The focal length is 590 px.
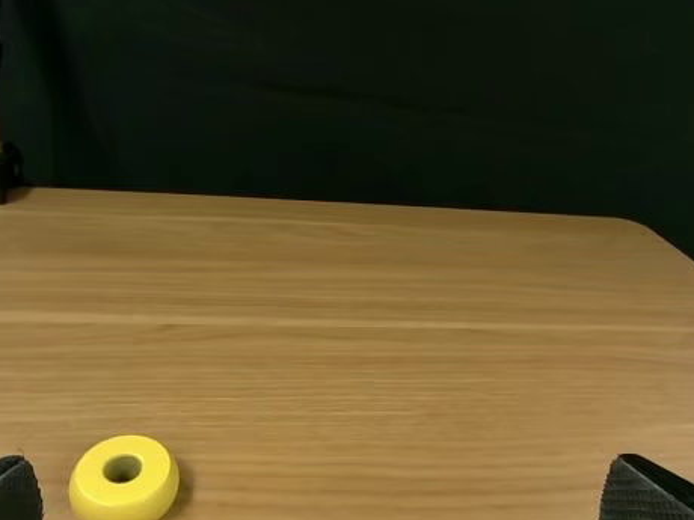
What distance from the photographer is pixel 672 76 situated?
2.293 ft

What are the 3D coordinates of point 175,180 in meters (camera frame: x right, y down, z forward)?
(-0.202, -0.094, 0.685)

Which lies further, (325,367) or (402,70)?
(402,70)

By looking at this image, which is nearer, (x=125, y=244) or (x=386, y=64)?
(x=125, y=244)

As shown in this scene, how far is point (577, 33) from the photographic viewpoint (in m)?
0.667

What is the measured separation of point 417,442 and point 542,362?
0.440 ft

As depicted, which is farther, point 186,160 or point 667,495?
point 186,160

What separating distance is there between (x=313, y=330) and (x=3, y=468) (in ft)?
1.107

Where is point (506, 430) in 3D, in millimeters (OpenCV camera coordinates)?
(95, 102, 352)

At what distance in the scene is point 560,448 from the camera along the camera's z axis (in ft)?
1.131

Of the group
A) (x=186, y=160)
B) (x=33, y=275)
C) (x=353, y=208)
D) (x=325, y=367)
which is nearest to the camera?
(x=325, y=367)

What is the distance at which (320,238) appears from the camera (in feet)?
1.814

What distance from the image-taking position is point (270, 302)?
44.6 centimetres

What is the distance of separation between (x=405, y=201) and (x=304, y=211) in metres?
0.173

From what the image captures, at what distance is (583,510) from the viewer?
0.305 metres

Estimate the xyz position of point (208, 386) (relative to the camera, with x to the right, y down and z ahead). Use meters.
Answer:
(-0.084, 0.077, 0.352)

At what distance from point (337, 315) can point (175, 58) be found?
36.7 centimetres

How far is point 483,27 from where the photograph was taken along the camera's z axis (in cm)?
65.4

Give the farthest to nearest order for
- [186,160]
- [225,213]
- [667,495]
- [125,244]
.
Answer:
[186,160] → [225,213] → [125,244] → [667,495]

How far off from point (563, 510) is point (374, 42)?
51.0 cm

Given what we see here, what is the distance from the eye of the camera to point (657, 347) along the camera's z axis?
457 millimetres

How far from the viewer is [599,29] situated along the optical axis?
668 millimetres

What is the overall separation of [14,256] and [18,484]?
17.00 inches
